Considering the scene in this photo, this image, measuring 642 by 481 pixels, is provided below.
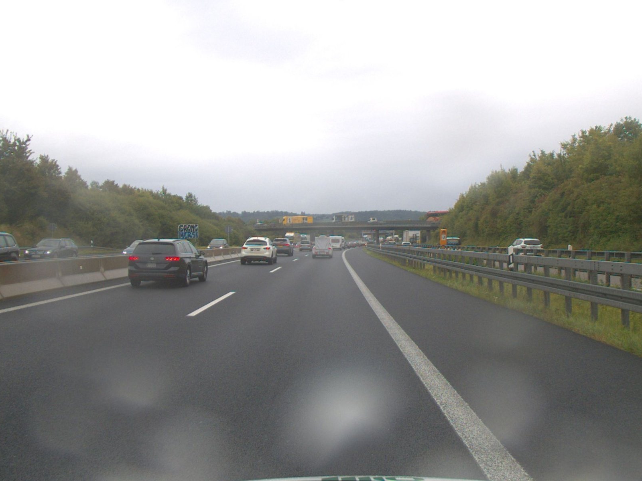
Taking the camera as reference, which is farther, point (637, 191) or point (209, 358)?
point (637, 191)

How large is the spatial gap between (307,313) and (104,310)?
14.4 ft

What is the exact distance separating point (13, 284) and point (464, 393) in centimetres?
1311

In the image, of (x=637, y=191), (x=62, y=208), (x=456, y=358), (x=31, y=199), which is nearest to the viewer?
(x=456, y=358)

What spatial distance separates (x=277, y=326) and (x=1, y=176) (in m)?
50.4

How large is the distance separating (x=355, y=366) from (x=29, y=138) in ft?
218

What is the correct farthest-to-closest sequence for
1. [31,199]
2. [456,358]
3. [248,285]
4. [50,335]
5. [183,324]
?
[31,199] → [248,285] → [183,324] → [50,335] → [456,358]

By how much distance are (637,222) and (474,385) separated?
44.8 meters

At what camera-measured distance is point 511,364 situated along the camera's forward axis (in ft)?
26.7

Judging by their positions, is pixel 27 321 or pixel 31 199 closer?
pixel 27 321

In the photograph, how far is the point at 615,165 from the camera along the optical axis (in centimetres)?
5478

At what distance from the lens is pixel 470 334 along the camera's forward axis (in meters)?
10.7

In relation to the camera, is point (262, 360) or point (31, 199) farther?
point (31, 199)

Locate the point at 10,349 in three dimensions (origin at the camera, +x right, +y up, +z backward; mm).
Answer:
(-4199, -1411, -8898)

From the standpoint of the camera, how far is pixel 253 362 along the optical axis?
818cm

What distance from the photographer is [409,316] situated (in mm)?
13016

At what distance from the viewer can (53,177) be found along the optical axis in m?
77.1

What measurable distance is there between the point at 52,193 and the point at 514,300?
70.0 meters

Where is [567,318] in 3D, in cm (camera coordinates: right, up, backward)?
(467, -141, -1216)

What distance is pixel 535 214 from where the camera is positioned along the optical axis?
65536 mm

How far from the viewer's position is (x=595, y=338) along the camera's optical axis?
10.5 metres

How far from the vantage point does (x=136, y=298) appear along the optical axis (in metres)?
16.9

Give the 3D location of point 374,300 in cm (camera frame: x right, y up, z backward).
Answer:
(137, -148, -1662)
